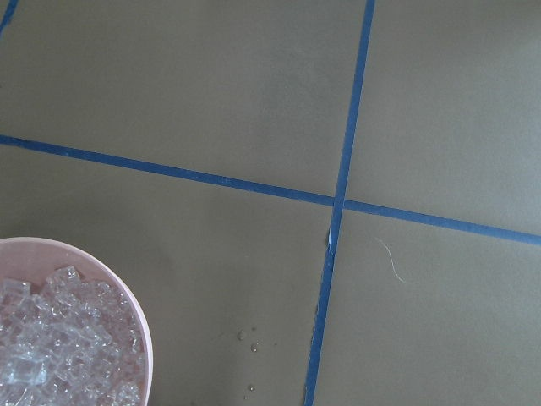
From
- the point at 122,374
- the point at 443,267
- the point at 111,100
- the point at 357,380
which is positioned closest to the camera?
the point at 122,374

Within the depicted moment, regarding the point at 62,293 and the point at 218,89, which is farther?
the point at 218,89

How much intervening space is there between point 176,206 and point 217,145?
0.258 feet

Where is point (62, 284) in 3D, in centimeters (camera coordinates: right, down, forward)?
(-18.5, 7.4, 34.6)

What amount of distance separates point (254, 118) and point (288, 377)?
26.5 cm

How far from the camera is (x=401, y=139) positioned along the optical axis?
1.392ft

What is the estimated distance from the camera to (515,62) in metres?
0.448

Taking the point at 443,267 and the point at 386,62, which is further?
the point at 386,62

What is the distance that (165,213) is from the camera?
1.314ft

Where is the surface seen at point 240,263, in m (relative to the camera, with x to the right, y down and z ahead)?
(-0.031, 0.062, 0.393)

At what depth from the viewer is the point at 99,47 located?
0.436 metres

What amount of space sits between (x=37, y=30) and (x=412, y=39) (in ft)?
1.395

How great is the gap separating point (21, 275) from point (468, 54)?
1.691 feet

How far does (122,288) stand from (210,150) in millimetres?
177

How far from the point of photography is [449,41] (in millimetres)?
450

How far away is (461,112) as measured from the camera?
0.433 meters

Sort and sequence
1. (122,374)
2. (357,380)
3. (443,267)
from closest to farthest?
(122,374) → (357,380) → (443,267)

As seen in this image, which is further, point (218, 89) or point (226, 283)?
point (218, 89)

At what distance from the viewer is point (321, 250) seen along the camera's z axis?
15.65 inches

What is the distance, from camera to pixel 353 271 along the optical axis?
1.294ft

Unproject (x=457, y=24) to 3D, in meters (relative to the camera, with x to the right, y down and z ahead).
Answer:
(0.217, -0.206, 0.455)

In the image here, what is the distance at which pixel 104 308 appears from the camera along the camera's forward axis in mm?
347

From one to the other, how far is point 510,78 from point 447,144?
0.374 feet
